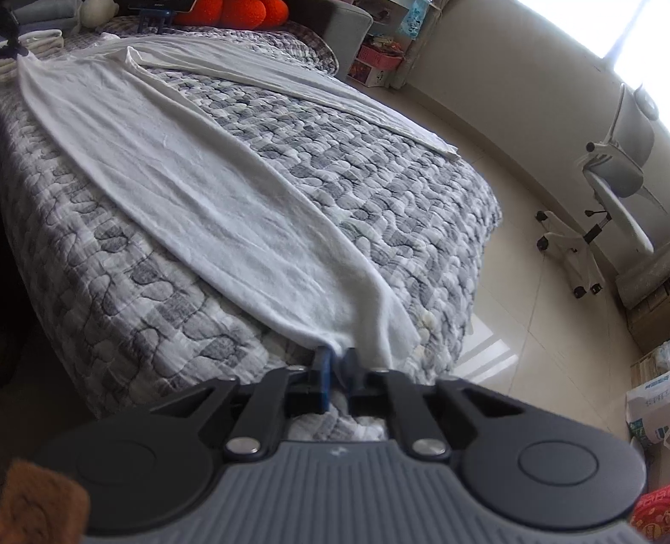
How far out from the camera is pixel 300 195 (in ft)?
0.72

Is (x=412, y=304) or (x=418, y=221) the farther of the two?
(x=418, y=221)

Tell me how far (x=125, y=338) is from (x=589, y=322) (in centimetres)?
166.1

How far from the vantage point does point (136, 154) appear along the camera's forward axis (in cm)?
20.3

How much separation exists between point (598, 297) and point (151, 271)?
200.3 centimetres

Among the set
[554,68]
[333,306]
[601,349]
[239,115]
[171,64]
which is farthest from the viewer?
[554,68]

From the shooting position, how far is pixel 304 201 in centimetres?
21.7

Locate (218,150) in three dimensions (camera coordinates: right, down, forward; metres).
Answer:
(-0.096, -0.100, 0.234)

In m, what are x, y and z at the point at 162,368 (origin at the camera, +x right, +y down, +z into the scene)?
(-0.083, 0.046, 0.131)

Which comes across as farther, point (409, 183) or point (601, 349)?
point (601, 349)

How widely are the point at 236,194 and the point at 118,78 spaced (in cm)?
28.0

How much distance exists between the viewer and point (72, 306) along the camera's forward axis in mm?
139

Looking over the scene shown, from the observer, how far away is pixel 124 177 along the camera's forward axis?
0.611 ft

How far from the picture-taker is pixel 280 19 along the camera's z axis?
61.7cm

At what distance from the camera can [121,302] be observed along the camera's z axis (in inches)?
5.54

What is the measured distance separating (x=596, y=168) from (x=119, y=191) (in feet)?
5.71

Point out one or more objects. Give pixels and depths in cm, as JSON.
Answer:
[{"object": "bed", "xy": [376, 174], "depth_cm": 29.3}]

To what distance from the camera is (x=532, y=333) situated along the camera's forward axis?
2.979ft
